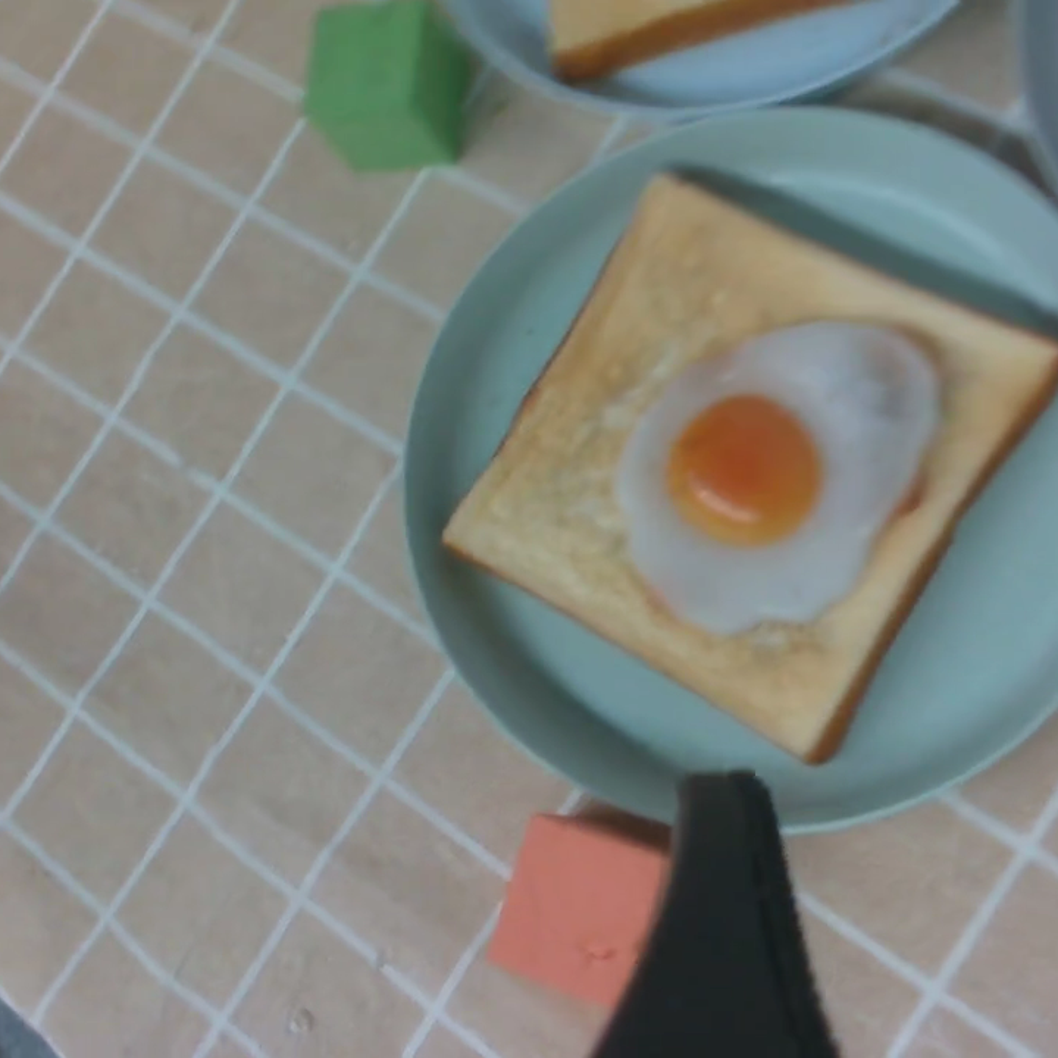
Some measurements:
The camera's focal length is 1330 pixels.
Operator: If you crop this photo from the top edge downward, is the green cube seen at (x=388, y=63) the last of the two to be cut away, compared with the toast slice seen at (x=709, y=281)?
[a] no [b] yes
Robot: a
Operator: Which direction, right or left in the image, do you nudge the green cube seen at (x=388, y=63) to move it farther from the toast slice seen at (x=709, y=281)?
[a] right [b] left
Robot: b
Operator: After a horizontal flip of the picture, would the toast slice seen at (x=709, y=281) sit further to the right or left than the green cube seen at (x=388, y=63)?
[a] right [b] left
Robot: b
